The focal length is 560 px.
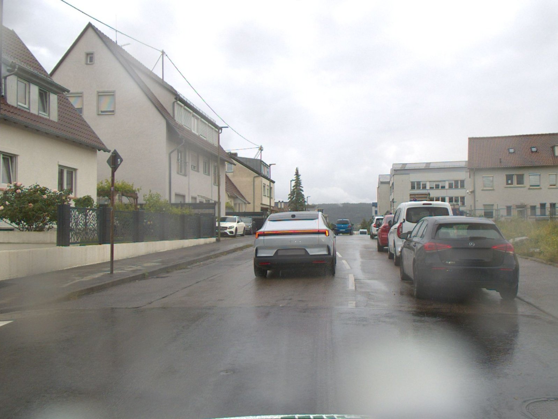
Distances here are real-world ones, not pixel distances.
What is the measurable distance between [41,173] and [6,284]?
10.7m

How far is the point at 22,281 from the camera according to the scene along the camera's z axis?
12.8 meters

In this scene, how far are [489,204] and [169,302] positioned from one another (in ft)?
192

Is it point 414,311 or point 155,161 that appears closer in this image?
point 414,311

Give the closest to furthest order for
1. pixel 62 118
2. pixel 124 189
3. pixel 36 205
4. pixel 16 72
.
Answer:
1. pixel 36 205
2. pixel 16 72
3. pixel 62 118
4. pixel 124 189

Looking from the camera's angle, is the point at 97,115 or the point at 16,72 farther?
the point at 97,115

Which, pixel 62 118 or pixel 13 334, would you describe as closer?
pixel 13 334

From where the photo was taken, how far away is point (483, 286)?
9709 mm

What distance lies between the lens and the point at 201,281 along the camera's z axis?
13.6 meters

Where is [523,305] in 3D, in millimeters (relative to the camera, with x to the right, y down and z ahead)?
(4089, 1529, 9302)

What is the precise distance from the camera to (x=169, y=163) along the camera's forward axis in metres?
34.9

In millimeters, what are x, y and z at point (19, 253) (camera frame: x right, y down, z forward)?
(-6012, 967, 13252)

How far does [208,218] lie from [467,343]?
22.2 metres

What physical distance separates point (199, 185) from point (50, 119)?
63.3 ft

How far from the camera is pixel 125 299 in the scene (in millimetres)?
10686

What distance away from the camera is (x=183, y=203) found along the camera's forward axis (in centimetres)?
3243

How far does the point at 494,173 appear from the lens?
62.6m

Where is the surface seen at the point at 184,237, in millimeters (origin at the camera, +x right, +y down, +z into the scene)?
(-4320, 1212, 25970)

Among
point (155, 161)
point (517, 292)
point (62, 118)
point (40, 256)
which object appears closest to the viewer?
point (517, 292)

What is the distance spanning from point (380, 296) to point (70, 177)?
58.6 ft

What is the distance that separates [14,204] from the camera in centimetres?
1635

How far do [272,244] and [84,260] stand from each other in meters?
6.58

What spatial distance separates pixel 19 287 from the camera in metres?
11.8
